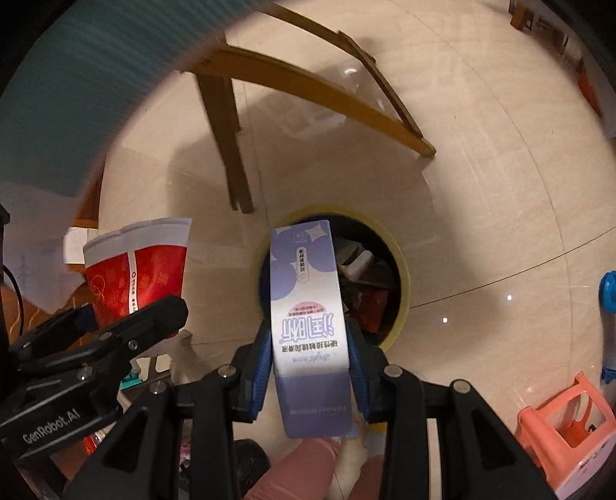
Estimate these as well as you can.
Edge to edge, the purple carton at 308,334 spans 1.3 inches.
